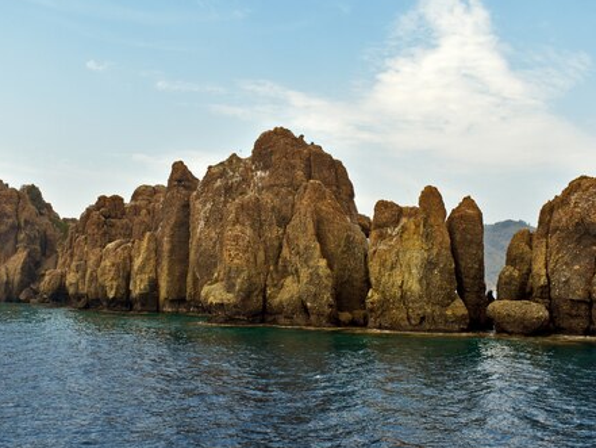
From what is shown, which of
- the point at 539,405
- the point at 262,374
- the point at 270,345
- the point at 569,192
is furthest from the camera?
the point at 569,192

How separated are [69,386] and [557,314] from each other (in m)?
56.4

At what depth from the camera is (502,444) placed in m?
28.0

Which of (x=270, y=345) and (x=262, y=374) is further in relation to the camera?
(x=270, y=345)

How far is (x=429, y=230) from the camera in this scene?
75418 millimetres

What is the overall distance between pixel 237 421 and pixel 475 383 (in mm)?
19349

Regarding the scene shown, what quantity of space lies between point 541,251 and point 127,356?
5191cm

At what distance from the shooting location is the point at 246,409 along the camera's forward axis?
33.8 m

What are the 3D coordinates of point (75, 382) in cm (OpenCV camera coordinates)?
(-1651, 1172, 4184)

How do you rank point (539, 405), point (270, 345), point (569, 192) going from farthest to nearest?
point (569, 192) > point (270, 345) > point (539, 405)

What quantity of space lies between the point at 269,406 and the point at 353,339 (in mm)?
33539

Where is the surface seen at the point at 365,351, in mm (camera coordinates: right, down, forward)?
(6715, 12675, 56997)

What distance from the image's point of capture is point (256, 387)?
131 feet

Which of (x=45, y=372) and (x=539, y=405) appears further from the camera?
(x=45, y=372)

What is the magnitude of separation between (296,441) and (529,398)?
59.0 feet

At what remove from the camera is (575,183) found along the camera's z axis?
7391 centimetres

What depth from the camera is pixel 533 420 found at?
32.4 metres

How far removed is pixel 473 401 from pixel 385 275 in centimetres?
3934

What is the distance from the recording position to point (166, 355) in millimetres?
54378

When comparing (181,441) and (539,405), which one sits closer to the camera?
(181,441)

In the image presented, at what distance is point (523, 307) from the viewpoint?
228ft

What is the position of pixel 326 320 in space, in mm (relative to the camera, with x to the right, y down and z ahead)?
(3911, 13317, 79244)

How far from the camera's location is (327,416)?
3239 centimetres
